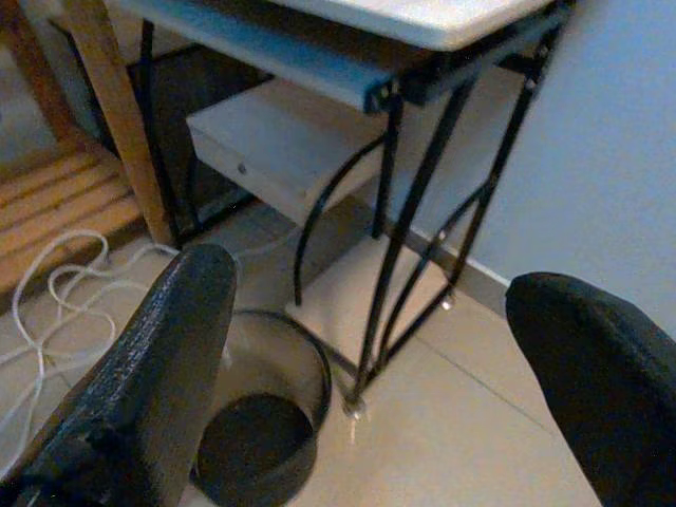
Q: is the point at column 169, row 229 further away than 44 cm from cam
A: Yep
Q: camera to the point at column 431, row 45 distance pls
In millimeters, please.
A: 272 mm
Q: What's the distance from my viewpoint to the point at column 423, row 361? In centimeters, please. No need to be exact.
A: 87 cm
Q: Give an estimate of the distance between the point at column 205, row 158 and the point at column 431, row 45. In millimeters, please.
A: 687 mm
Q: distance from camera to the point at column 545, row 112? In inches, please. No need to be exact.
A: 26 in
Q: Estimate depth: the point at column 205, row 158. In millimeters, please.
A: 871 mm
